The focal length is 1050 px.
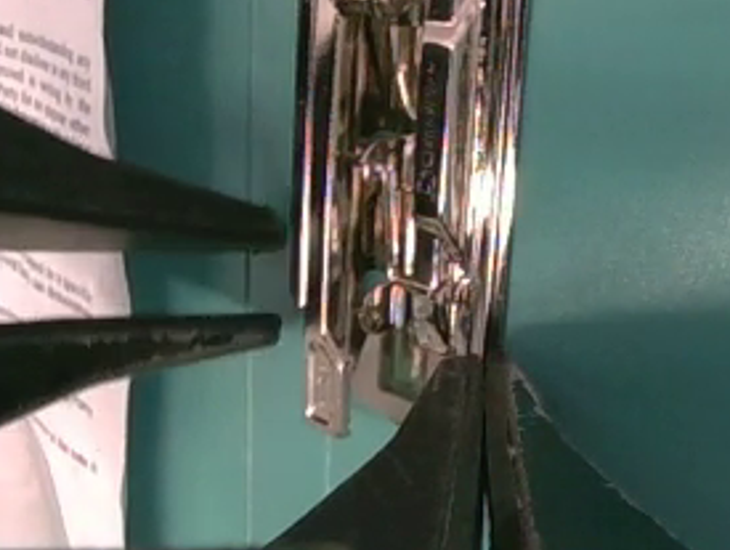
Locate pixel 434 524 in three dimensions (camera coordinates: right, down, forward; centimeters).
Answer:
(0.6, 2.1, 8.7)

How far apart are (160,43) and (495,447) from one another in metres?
0.114

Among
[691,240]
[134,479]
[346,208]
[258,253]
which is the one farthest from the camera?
[134,479]

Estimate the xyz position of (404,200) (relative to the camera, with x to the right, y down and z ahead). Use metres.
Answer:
(0.006, -0.011, 0.150)

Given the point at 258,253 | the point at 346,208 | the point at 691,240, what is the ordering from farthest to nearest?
1. the point at 258,253
2. the point at 346,208
3. the point at 691,240

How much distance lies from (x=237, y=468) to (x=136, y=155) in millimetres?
62

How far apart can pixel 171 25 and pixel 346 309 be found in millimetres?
65

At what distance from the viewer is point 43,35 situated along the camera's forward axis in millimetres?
215

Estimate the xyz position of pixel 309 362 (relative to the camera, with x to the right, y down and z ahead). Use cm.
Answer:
(-0.8, 1.4, 16.7)

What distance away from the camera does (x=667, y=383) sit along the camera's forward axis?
5.16 inches

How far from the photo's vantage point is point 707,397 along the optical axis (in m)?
0.128

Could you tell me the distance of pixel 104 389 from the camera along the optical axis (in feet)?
0.704

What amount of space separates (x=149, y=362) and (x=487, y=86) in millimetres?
61

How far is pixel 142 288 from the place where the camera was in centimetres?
20.7

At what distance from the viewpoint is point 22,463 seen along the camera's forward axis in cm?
25.2

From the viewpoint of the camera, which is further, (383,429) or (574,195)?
(383,429)

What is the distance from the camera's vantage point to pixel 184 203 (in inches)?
6.20

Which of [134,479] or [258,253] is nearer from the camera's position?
[258,253]

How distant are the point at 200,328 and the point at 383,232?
30 millimetres

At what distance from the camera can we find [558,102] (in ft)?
0.442

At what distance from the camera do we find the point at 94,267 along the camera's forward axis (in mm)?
210

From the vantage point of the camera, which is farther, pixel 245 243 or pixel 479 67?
pixel 245 243

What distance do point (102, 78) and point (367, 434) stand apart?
0.279 ft
